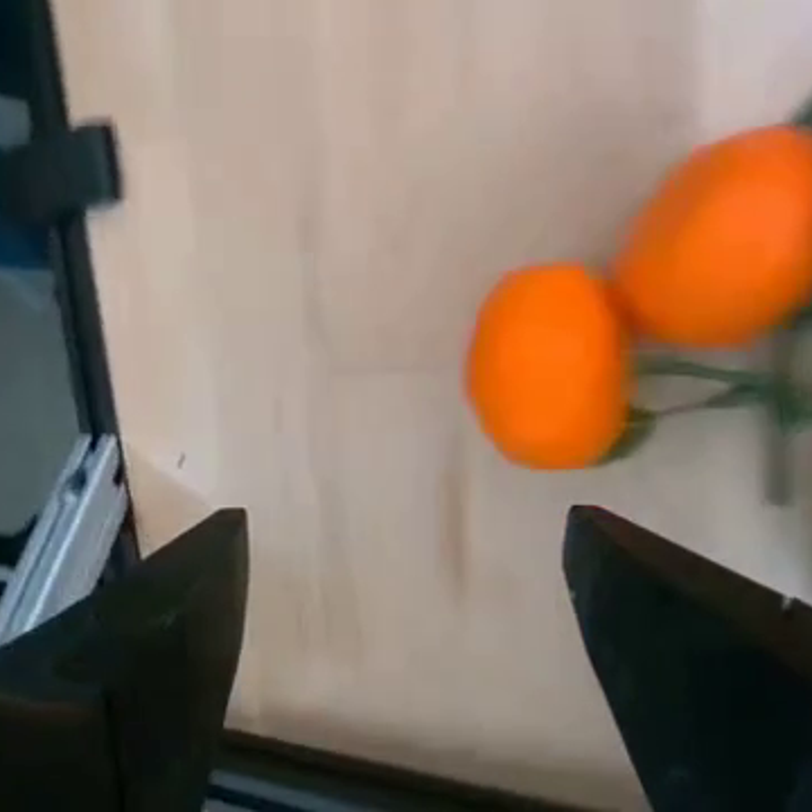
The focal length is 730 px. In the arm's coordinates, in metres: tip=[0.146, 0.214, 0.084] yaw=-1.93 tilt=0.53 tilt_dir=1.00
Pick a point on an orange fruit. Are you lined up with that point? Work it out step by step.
Orange fruit: at (549, 346)
Spot straight below the gripper: (505, 447)
Offset right in the image: about 0.008 m
Offset up in the image: about 0.022 m
Image right, in the arm's axes = (cos(yaw), sin(yaw)) = (cos(-1.93), sin(-1.93)) = (-0.352, -0.936)
Image up, in the arm's axes = (-sin(yaw), cos(yaw)) = (0.936, -0.352)
Move = offset right * image right + offset up * image up = 0.008 * (-0.352, -0.936) + 0.022 * (0.936, -0.352) = (0.018, -0.015) m
Target = tip + move = (0.146, 0.214) + (0.018, -0.015) = (0.164, 0.199) m
Length of the move = sqrt(0.018^2 + (-0.015)^2) = 0.023 m
Lined up (within 0.02 m)? 0.023 >= 0.02, so no
